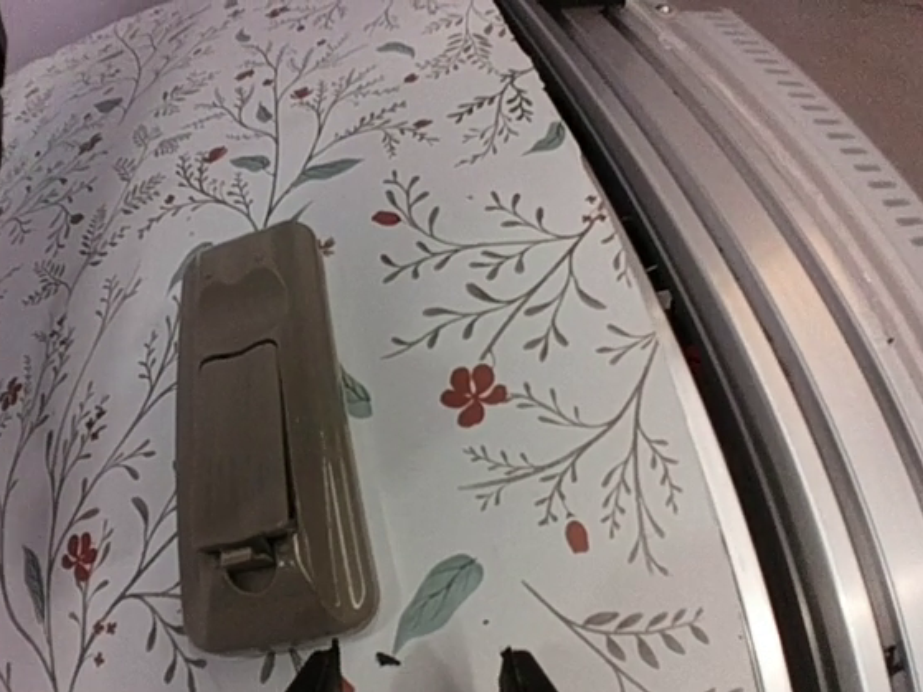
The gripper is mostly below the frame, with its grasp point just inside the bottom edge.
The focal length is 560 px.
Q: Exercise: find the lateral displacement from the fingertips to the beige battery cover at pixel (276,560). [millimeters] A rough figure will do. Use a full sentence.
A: The sideways correction needed to align the end effector with the beige battery cover is 32 mm left.
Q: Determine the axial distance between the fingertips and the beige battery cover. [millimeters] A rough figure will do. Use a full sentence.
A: In the pointing direction, the distance still to close between the jaws and the beige battery cover is 27 mm.
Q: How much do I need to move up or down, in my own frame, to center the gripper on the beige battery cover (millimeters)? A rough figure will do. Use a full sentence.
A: According to the wrist camera, the beige battery cover sits relative to the claw's center line at 3 mm up.
